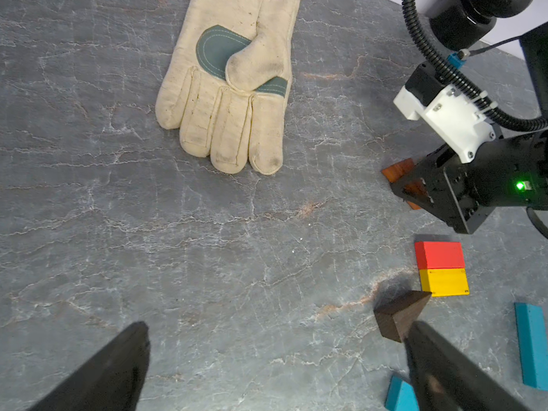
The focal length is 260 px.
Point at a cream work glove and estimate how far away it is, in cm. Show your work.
Position in the image: (223, 92)
Opposite edges: (173, 51), (289, 89)
Span in pixels = √((289 - 173)² + (89 - 51)²) = 122 px
Actual span ≈ 13.3 cm
Depth = focal length × actual span / span in pixels = 260 × 13.3 / 122 = 28.3 cm
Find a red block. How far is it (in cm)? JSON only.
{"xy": [439, 255], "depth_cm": 31.6}
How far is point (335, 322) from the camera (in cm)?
27.2
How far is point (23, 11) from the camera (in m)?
0.259
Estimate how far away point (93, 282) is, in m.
0.220
